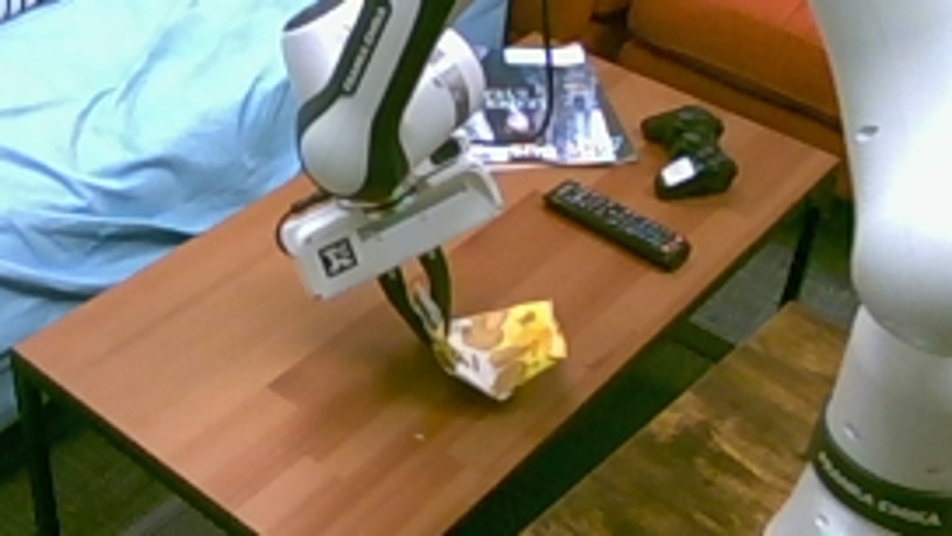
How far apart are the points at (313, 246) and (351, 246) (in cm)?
3.7
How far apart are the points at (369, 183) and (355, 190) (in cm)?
1.5
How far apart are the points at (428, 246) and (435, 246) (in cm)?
1.2
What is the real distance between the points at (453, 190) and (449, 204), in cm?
1.3
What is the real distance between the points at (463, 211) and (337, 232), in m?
0.12
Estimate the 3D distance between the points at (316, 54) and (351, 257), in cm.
20.2
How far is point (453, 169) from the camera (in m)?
1.25
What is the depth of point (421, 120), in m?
1.09
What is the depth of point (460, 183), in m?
1.27
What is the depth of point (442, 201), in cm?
126.9
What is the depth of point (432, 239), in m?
1.28
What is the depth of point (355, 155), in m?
1.07
